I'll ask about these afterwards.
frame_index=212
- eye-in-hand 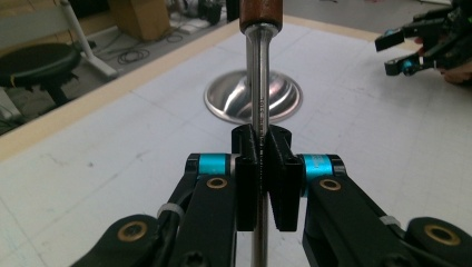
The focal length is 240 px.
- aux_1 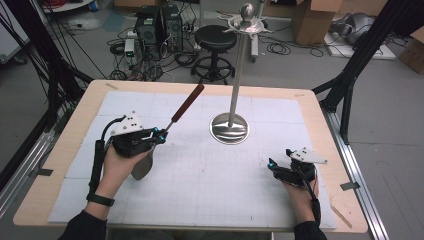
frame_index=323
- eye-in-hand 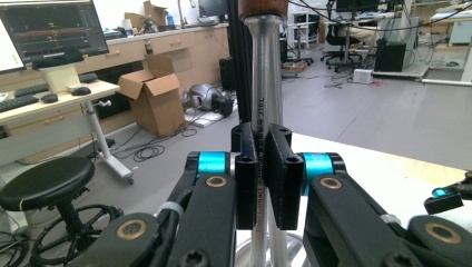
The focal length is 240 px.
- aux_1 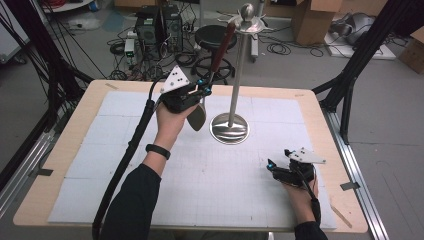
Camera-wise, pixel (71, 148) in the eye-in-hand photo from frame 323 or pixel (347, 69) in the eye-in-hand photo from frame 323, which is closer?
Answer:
pixel (71, 148) in the eye-in-hand photo from frame 323
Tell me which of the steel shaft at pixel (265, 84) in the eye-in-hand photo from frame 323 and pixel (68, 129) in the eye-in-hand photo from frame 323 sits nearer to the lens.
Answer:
steel shaft at pixel (265, 84) in the eye-in-hand photo from frame 323
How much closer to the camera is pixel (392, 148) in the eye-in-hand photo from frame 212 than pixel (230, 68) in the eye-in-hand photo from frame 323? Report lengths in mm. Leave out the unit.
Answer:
2709
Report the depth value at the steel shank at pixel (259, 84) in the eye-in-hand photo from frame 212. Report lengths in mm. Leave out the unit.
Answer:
96
